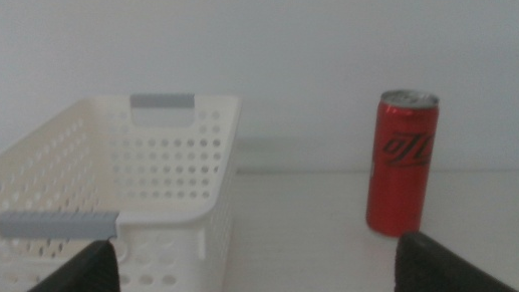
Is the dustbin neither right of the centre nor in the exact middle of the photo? yes
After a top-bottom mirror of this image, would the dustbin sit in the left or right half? left
